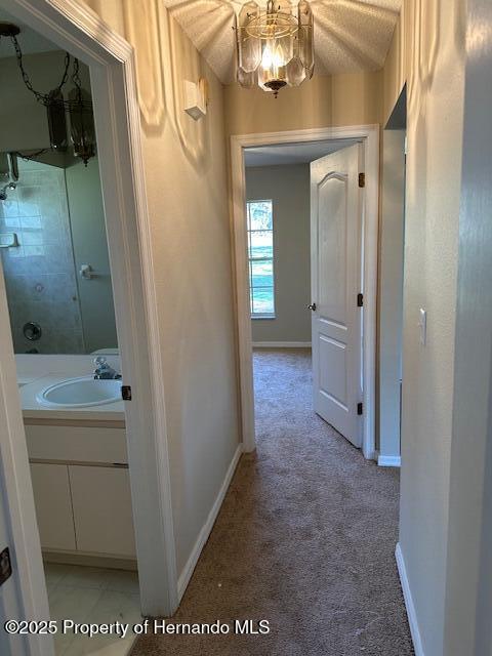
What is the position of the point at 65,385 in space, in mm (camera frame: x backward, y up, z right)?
(-2146, -288, -901)

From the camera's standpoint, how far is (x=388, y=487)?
2625 millimetres

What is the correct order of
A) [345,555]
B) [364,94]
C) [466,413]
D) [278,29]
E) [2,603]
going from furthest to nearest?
[364,94]
[345,555]
[278,29]
[2,603]
[466,413]

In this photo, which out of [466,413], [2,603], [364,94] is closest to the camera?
[466,413]

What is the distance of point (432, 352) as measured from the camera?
1291mm

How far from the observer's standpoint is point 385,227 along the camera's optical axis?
2656 millimetres

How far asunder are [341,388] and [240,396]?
0.77m

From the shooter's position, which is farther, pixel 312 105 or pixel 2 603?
pixel 312 105

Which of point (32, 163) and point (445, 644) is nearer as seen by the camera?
point (445, 644)

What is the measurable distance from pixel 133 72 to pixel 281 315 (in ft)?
15.8

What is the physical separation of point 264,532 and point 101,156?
193 cm

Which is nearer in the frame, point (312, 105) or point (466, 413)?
point (466, 413)

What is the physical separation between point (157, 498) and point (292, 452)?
162cm

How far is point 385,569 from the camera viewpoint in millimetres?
1972

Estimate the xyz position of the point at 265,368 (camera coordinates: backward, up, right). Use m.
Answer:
(-5.23, -0.49, 0.24)

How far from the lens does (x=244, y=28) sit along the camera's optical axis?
1.65 meters

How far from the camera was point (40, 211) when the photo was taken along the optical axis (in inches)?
93.2

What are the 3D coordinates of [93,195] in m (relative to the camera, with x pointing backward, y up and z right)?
(-2.29, 0.71, -0.81)

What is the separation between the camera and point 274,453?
312cm

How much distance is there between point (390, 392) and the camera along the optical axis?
110 inches

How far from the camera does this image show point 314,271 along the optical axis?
3.43 meters

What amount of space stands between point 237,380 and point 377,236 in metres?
1.33

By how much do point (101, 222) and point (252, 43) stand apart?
1.16 metres
